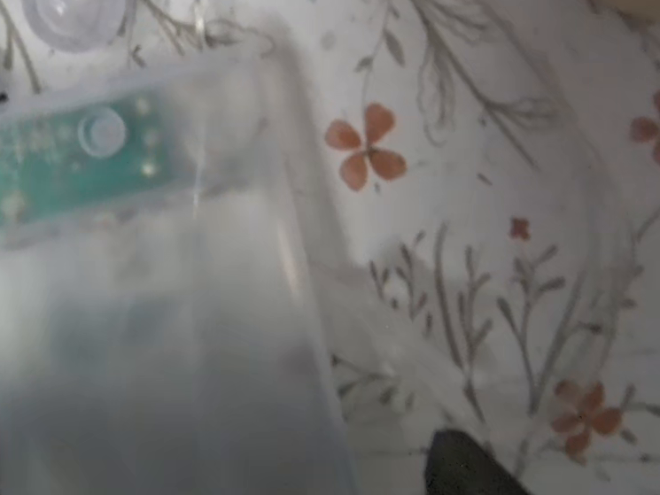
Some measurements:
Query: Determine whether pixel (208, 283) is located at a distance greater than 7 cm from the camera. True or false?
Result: true
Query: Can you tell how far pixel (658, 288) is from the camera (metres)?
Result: The distance between the lens and pixel (658, 288) is 0.127 m.
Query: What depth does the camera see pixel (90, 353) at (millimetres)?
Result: From where the picture was taken, pixel (90, 353) is about 102 mm away.
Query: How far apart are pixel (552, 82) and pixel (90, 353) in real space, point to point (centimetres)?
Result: The straight-line distance between pixel (552, 82) and pixel (90, 353) is 9.5 cm.
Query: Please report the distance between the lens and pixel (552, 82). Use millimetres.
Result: Relative to the camera, pixel (552, 82) sits at a depth of 118 mm.
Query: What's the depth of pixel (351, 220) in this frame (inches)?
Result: Looking through the camera, pixel (351, 220) is about 4.4 in away.
